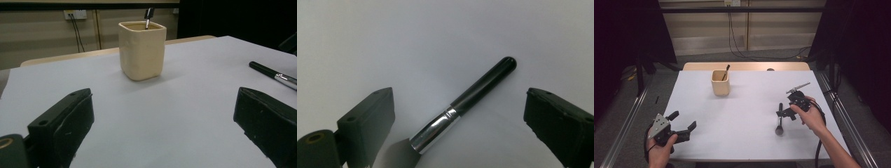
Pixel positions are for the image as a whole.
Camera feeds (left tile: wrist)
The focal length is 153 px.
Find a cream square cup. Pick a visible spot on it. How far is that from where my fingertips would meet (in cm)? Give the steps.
Where the fingertips would meet: pixel (161, 94), depth ≈ 11.4 cm
Cream square cup: pixel (141, 49), depth ≈ 28.7 cm
Ahead = object depth - fingertip depth = 28.7 - 11.4 = 17.3 cm
Right of the fingertips ≈ -2.3 cm
Down from the fingertips ≈ -7.3 cm
Straight-line distance = sqrt(ahead^2 + right^2 + down^2) = sqrt(17.3^2 + (-2.3)^2 + (-7.3)^2) = 18.9 cm
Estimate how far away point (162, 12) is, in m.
1.702
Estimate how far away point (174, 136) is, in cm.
21.3
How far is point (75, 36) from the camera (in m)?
1.328
